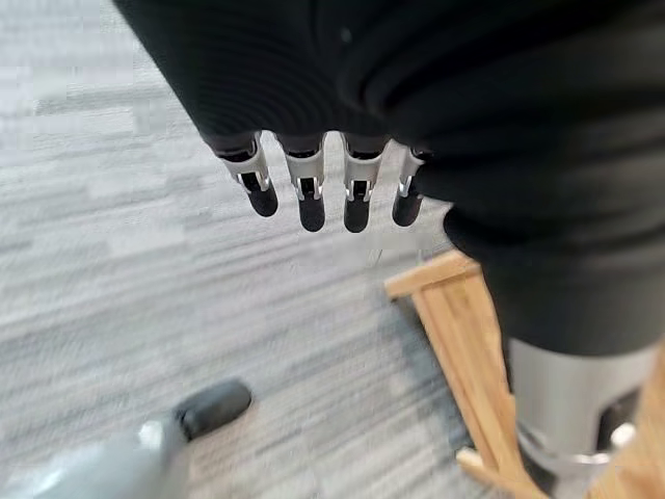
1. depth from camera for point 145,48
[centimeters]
6.7 cm
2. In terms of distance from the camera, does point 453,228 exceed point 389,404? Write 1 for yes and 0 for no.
0
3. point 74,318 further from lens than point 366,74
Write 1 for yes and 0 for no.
1
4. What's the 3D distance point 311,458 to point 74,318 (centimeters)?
43.3 cm
